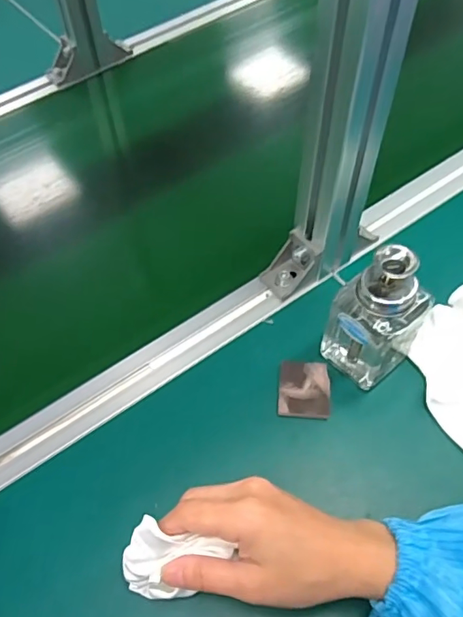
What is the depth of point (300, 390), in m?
0.41
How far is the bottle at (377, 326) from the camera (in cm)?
37.3
